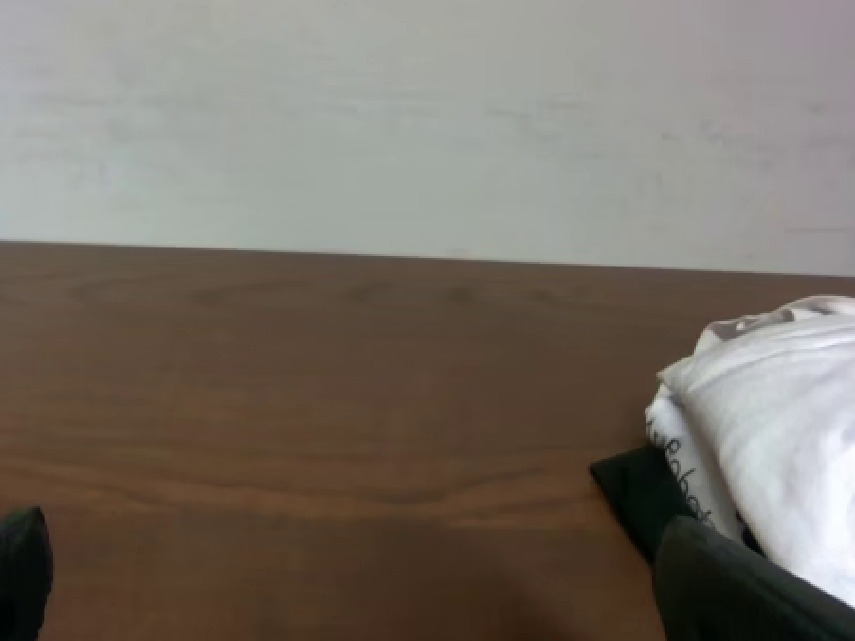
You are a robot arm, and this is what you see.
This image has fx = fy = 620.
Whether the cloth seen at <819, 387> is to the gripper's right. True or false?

true

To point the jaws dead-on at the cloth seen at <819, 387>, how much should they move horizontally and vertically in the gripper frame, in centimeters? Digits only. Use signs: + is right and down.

18.3, 4.7

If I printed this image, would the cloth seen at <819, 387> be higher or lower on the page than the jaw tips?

higher

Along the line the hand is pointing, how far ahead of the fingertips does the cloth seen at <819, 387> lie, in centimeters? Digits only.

14.0

